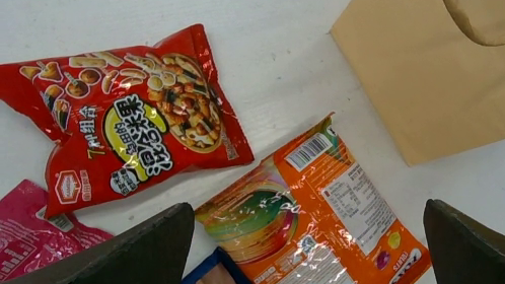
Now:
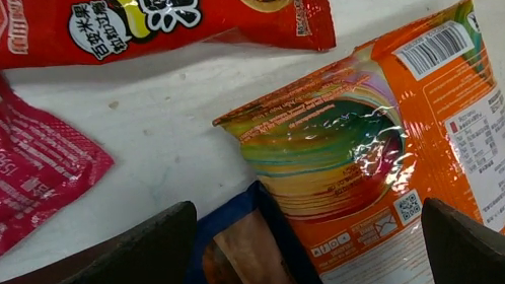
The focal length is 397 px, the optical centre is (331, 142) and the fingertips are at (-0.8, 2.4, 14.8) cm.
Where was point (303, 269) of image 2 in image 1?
out of view
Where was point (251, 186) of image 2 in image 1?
[215, 250]
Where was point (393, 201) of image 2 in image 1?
[297, 242]
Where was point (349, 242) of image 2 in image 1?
[275, 272]
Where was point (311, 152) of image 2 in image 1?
[243, 223]
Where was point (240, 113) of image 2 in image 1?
[202, 209]
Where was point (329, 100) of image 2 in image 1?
[249, 193]
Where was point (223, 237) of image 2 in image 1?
[202, 282]
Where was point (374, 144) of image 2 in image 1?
[279, 212]
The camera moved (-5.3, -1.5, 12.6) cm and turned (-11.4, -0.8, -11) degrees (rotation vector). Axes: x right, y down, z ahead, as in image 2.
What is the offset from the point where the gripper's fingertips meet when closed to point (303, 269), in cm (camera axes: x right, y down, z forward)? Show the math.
In image 1: out of view, so can't triangulate
Estimated depth ≈ 16.7 cm
Right of the camera = (x − centre x) × depth ÷ focal length = (303 − 331) × 16.7 ÷ 397 = -1.2 cm
Down from the camera = (y − centre y) × depth ÷ focal length = (269 − 142) × 16.7 ÷ 397 = 5.3 cm
Offset = (right, down, depth) − fingertips = (-1.2, 5.3, 16.7) − (-0.8, 2.4, 14.8) = (-0.4, 2.9, 1.9) cm
Between the fingers? no
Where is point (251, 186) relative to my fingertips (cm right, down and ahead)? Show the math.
In image 1: (215, 250)
Lens distortion: small
Corrected for the turn = (215, 250) rotated by (11.4, 0.8, 11) degrees = (214, 146)
Parallax in y = 146 − 186 = -40 px
Pixels from centre = 146 − 142 = 4 px
Depth = (focal length × move down − pixels from centre × move ahead) ÷ parallax = (397 × (-1.5) − 4 × 12.6) ÷ (-40) = (-595.5 − 50.4) ÷ (-40) = -645.9 ÷ (-40) = 16.1 cm
Right of the camera = (x − centre x) × depth ÷ focal length = (251 − 331) × 16.1 ÷ 397 = -3.2 cm
Down from the camera = (y − centre y) × depth ÷ focal length = (186 − 142) × 16.1 ÷ 397 = 1.8 cm
Offset = (right, down, depth) − fingertips = (-3.2, 1.8, 16.1) − (-0.8, 2.4, 14.8) = (-2.4, -0.6, 1.3) cm
Between the fingers? maybe
